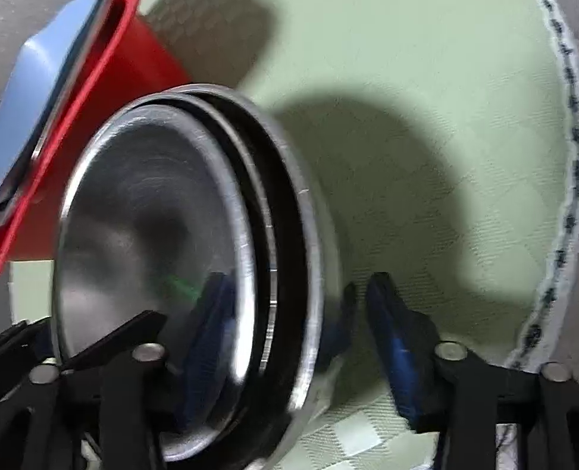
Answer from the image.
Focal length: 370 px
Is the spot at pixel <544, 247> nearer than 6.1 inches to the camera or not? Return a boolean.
True

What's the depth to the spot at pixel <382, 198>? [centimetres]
13.6 centimetres.

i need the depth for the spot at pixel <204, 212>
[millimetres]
144 millimetres.

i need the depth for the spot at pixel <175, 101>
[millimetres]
121 millimetres.

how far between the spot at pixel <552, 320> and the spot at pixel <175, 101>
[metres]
0.153 metres.

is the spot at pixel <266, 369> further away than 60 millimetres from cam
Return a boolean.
True

